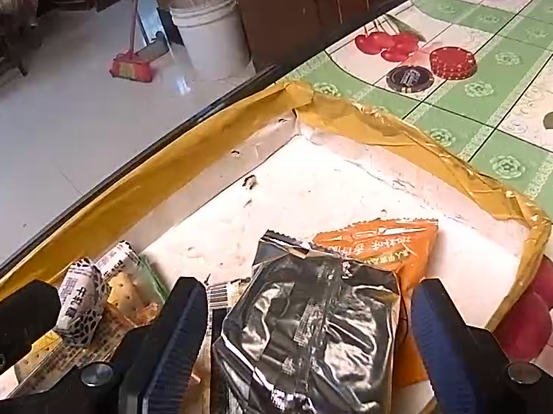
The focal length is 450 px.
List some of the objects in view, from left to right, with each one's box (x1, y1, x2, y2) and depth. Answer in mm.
1. orange snack packet: [312, 219, 438, 389], 204 mm
2. black round disc: [386, 65, 434, 93], 343 mm
3. red round disc: [430, 46, 477, 79], 340 mm

